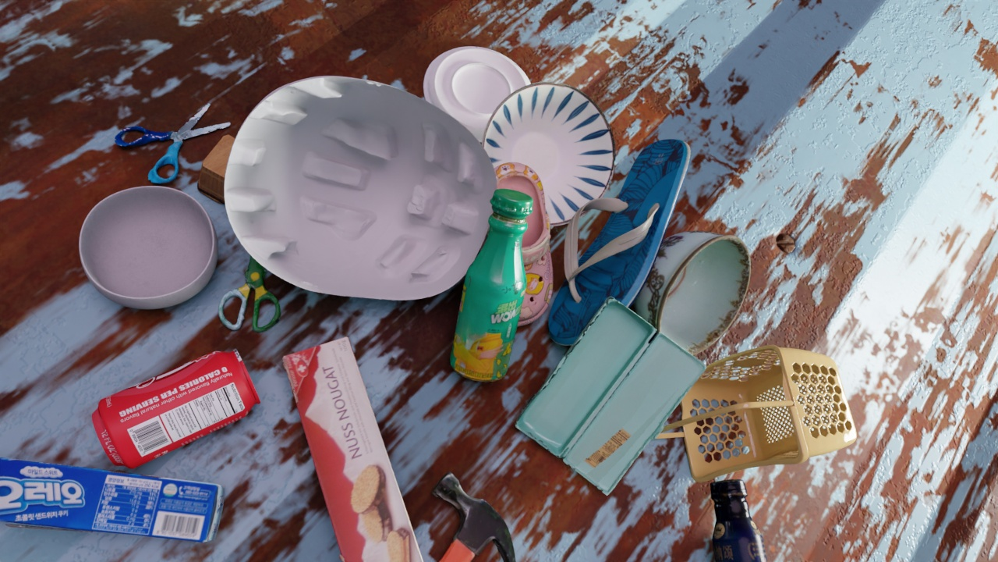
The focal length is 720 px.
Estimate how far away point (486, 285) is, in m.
0.750
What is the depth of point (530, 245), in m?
0.802
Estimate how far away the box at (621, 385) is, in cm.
80.5
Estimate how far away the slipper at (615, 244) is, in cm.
85.8
